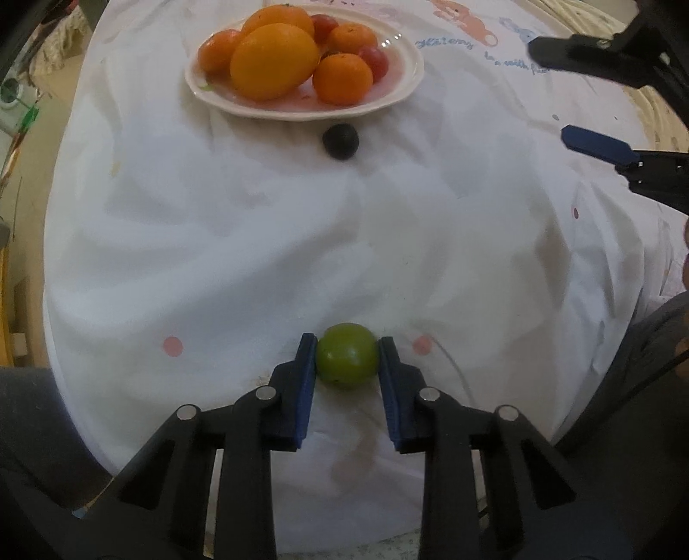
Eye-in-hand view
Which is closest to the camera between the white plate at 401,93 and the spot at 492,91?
The white plate at 401,93.

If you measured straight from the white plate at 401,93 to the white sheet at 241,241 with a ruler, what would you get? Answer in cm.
~14.8 cm.

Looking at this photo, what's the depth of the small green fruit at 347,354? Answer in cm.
~10.8 cm.

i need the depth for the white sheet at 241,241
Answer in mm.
~134 mm.

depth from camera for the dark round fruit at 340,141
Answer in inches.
~6.0 in.

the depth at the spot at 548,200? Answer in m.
~0.158 m.

